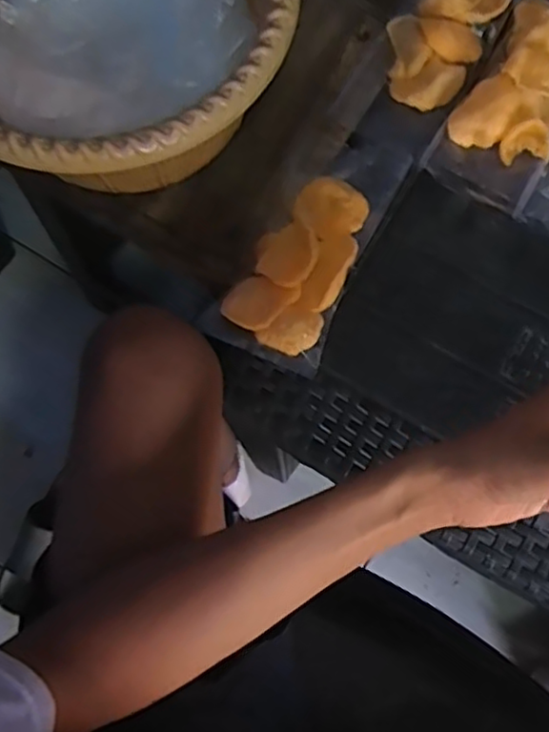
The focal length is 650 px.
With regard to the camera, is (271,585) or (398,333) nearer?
(271,585)

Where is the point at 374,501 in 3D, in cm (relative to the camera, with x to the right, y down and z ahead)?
(5.5, 7.6, 35.6)

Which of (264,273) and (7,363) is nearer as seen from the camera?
(264,273)

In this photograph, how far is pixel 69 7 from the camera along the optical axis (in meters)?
0.51

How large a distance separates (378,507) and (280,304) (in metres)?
0.19

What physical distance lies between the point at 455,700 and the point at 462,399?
9.21 inches

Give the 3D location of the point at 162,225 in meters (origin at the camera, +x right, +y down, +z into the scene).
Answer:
(-0.090, -0.112, 0.542)

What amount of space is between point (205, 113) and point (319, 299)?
0.496 feet

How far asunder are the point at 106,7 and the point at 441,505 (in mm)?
431

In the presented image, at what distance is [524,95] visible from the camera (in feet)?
1.74

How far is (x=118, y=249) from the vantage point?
0.88 meters

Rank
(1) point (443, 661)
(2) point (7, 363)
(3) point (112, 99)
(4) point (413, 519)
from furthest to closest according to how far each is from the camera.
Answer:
(2) point (7, 363), (1) point (443, 661), (3) point (112, 99), (4) point (413, 519)

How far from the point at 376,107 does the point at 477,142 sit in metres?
0.09

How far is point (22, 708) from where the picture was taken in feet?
0.98

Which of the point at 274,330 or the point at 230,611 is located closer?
the point at 230,611

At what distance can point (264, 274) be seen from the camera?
19.79 inches

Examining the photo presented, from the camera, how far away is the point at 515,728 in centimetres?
47.9

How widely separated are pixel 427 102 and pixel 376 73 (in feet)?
0.17

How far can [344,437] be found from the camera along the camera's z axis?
49.2 centimetres

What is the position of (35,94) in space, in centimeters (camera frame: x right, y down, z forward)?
(-15.9, -18.0, 45.7)

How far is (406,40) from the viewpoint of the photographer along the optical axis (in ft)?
1.83

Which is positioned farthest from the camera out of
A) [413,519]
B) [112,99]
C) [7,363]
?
[7,363]

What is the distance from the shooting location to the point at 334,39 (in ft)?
1.87
